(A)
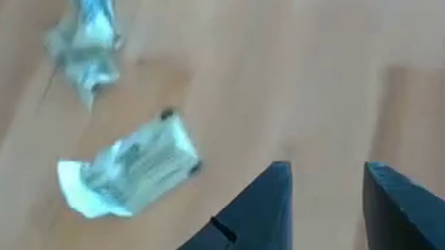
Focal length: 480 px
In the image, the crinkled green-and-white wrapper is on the left.
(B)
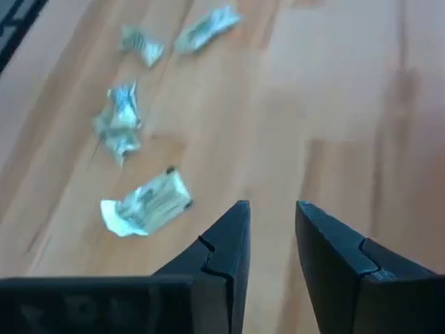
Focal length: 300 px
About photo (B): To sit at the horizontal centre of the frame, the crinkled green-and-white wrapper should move right.
